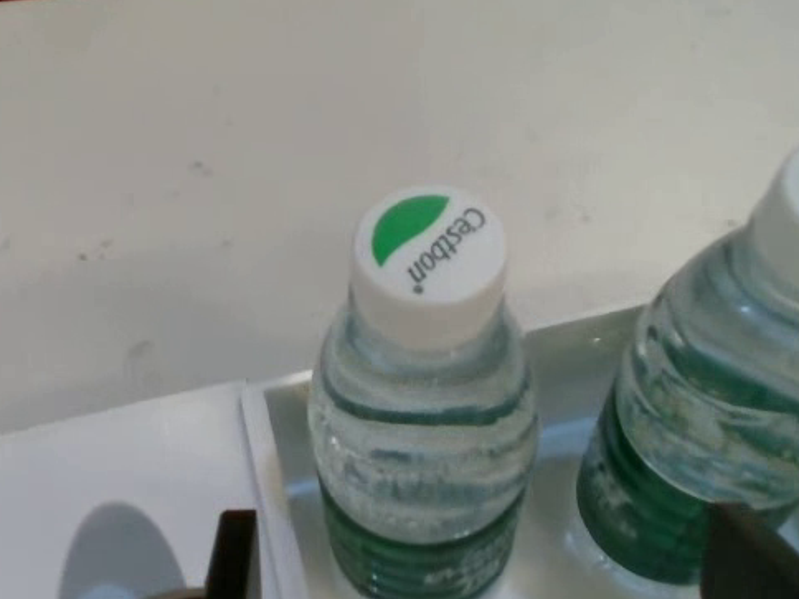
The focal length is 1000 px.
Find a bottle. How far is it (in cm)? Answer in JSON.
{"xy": [421, 415], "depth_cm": 23.1}
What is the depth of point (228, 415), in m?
0.316
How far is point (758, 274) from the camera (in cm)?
22.1
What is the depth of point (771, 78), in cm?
47.7
